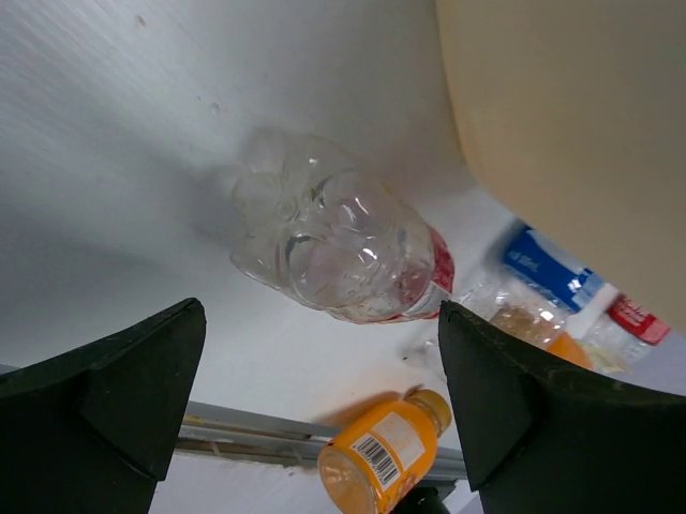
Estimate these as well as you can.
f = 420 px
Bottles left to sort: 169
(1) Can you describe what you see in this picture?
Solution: Several plastic bottles lie on and around a pale surface, with a clear one near the middle in front of my two dark gripper fingers.
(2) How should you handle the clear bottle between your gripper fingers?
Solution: Close on it gently, since its thin plastic can crumple easily.
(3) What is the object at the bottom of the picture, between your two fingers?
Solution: A bottle with an orange label
(4) Distance of the red-label bottle at pixel (333, 258) from the lens, in inches?
Solution: Roughly 5.4 inches from the viewpoint.
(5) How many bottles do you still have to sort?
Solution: I still have 169 bottles left to sort.
